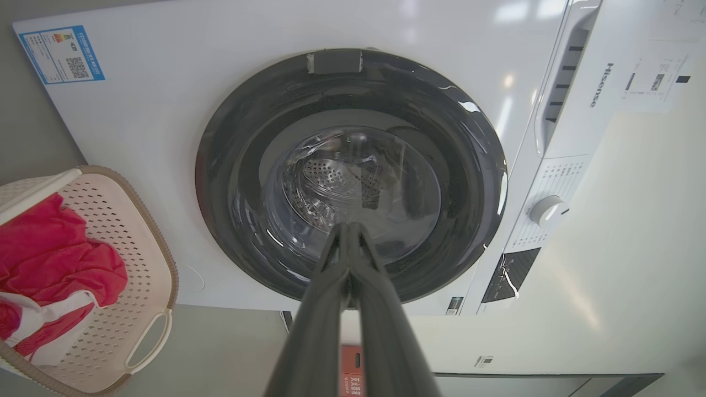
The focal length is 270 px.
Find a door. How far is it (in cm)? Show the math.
Pixel: (231, 182)
Opposite edges: (195, 170), (502, 178)
Span in the image = √((502 − 195)² + (178 − 170)²) = 307 px
Physical span ≈ 49.8 cm
Distance from the camera = focal length × physical span / span in the image = 270 × 49.8 / 307 = 43.8 cm
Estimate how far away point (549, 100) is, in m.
0.402
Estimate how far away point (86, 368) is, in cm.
40.4
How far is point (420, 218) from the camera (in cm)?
50.3
